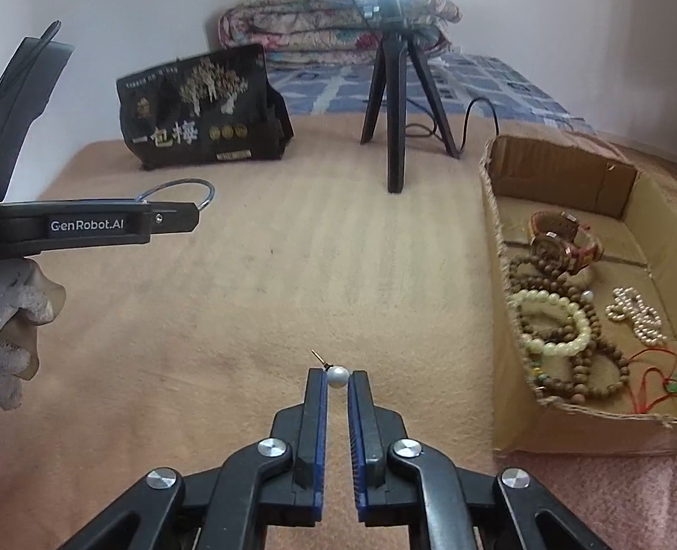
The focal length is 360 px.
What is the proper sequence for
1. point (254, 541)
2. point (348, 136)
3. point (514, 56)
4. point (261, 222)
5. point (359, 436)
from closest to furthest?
point (254, 541) → point (359, 436) → point (261, 222) → point (348, 136) → point (514, 56)

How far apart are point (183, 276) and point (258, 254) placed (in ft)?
0.209

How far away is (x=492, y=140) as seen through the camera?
10.79 inches

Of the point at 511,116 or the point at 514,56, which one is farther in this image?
the point at 514,56

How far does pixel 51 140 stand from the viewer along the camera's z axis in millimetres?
467

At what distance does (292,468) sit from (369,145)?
1.345 ft

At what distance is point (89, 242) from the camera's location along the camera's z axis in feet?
0.399

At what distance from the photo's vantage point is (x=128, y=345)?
0.213 metres

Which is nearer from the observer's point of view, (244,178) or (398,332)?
(398,332)

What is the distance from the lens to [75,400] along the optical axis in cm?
18.0

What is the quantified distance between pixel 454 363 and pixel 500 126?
16.72 inches

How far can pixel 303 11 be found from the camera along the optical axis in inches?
33.90

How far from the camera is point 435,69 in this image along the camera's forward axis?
88.0 cm

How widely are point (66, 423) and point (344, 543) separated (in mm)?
188

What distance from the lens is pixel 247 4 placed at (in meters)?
0.832

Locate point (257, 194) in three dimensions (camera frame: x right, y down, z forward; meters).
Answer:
(-0.082, -0.082, 0.348)

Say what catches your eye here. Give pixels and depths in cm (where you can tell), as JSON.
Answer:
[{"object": "bangle", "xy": [207, 188]}, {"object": "cardboard box", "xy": [634, 191]}, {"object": "pearl strand", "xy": [636, 315]}, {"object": "watch", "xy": [559, 243], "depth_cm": 21.0}, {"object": "pearl earring", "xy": [338, 376], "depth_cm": 12.2}]

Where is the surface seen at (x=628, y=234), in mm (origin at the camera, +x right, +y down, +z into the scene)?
(276, -41, 251)
